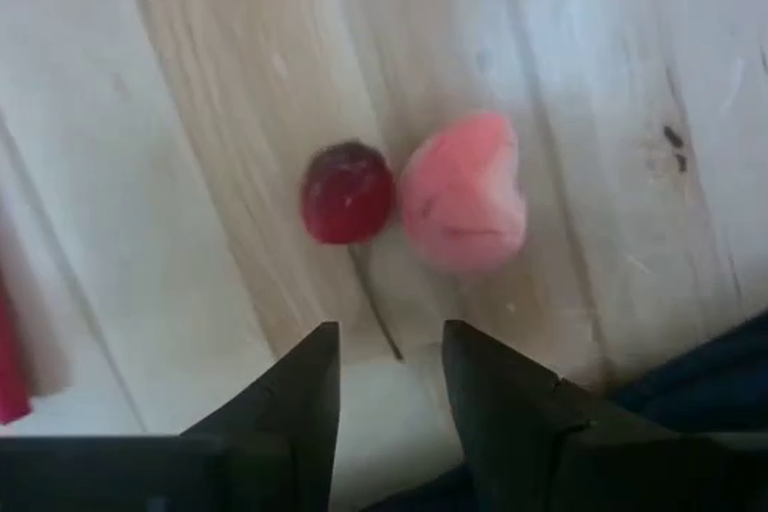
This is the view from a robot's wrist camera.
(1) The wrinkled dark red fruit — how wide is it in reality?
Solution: roughly 0.020 metres
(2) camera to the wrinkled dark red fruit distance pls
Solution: roughly 0.097 metres
